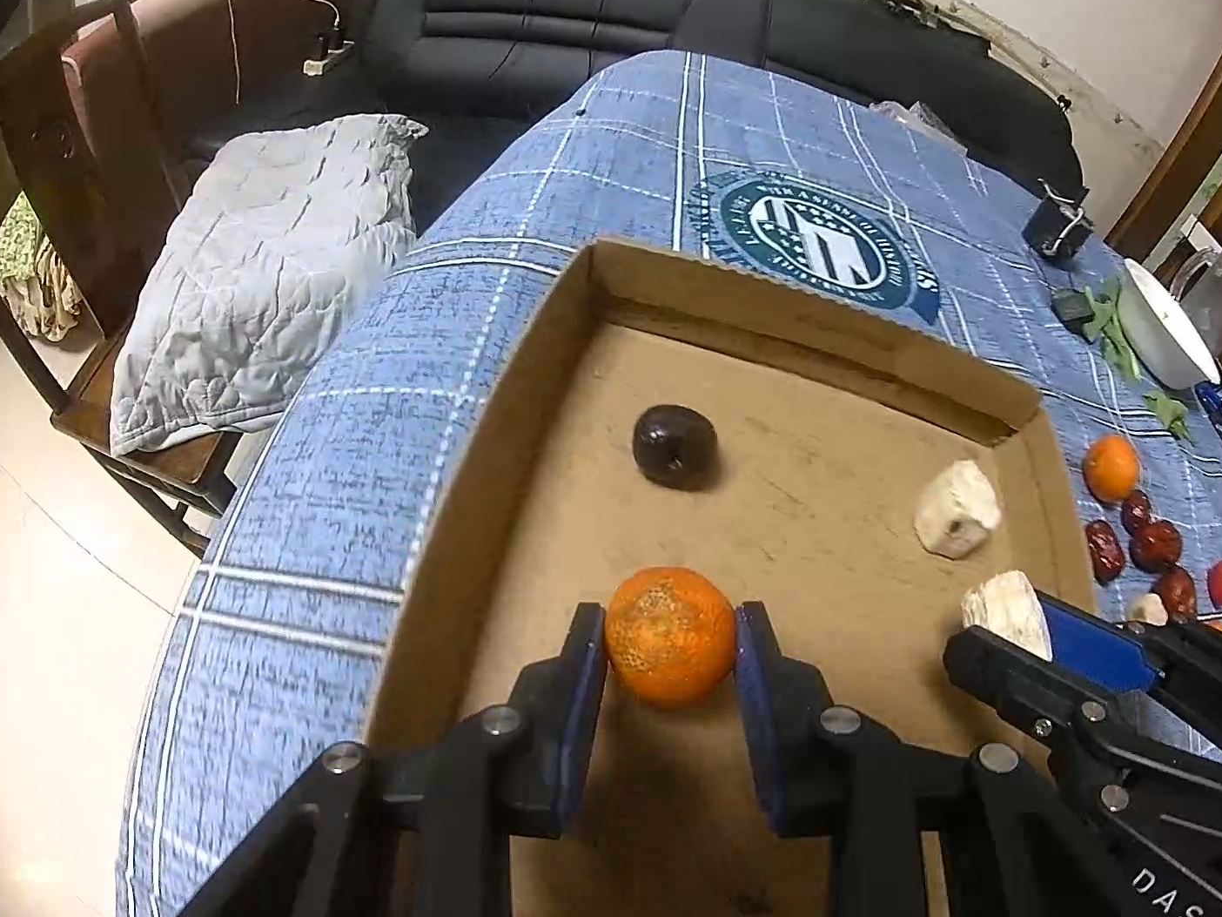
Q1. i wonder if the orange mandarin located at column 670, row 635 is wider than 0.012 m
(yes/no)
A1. yes

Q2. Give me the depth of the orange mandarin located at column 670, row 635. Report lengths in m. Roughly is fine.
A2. 0.10

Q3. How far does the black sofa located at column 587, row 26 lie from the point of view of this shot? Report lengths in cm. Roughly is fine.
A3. 82

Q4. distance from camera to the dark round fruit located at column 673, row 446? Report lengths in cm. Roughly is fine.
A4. 15

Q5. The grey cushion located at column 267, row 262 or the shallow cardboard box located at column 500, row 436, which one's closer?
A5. shallow cardboard box

